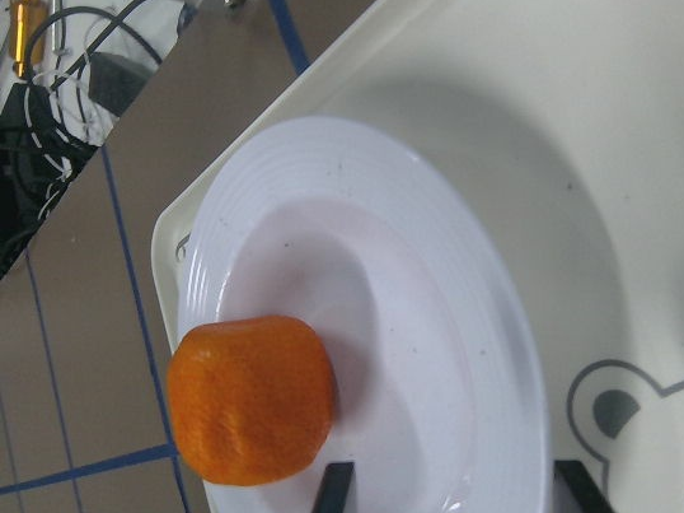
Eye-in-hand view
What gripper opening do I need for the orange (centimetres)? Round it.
I'd say 7cm.
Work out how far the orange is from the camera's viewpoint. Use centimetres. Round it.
23cm, roughly.
